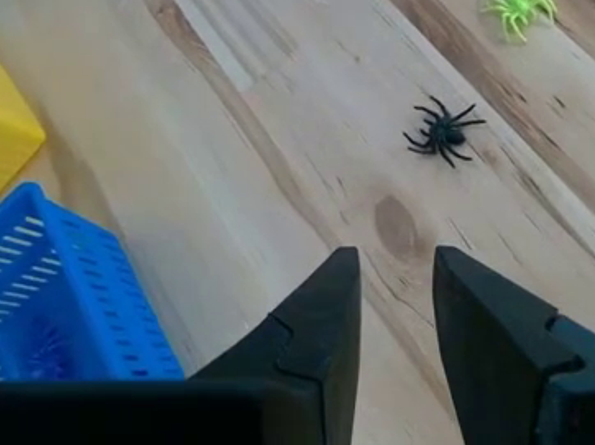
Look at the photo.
Input: Which side of the frame must the black spider at pixel (446, 137) be shifted toward so it is in line with the gripper?
Output: left
Input: Going from the blue basket at pixel (25, 309) to the green spider at pixel (523, 2), what are the camera-frame left/right, up/down and forward/back distances? (in cm) Count right and up and forward as positive.
Output: [25.2, 14.9, -4.7]
Input: Which is it in the photo: is the blue basket at pixel (25, 309) up or down from the black spider at pixel (446, 137)?
Output: down
